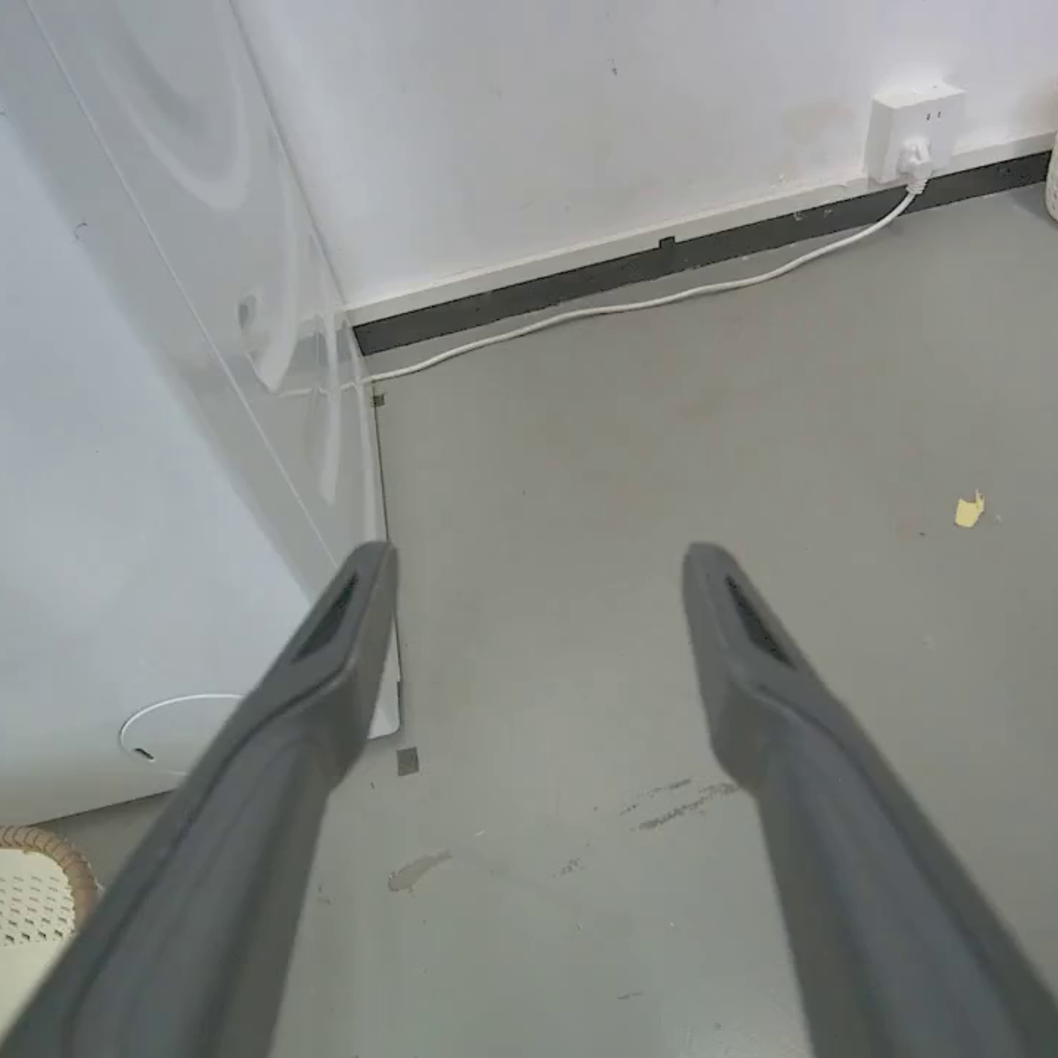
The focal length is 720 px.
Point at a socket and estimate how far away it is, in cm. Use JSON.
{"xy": [911, 112], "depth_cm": 77.9}
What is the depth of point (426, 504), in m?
0.72
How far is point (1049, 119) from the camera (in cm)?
84.8
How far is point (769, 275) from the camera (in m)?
0.86
